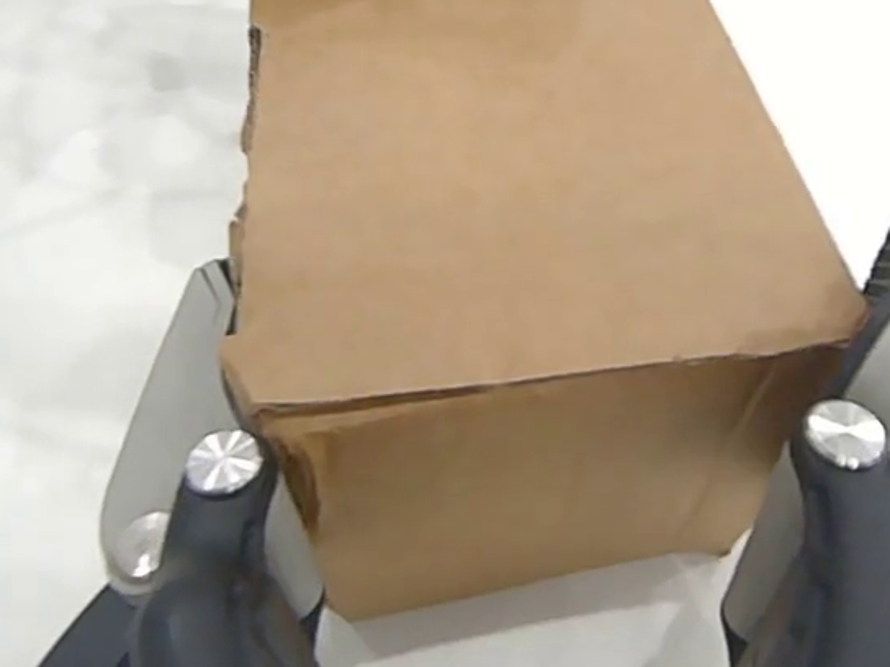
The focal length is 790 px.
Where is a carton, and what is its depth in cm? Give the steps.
Pixel: (504, 192)
Endpoints: (236, 302), (851, 285)
Apparent size = sqrt((851 - 236)**2 + (302 - 285)**2) = 615 px
Physical size ~ 8.1 cm
Distance from the camera = focal length * physical size / apparent size = 790 * 8.1 / 615 = 10.4 cm
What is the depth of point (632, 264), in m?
0.10
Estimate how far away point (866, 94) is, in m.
0.26
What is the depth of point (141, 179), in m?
0.21
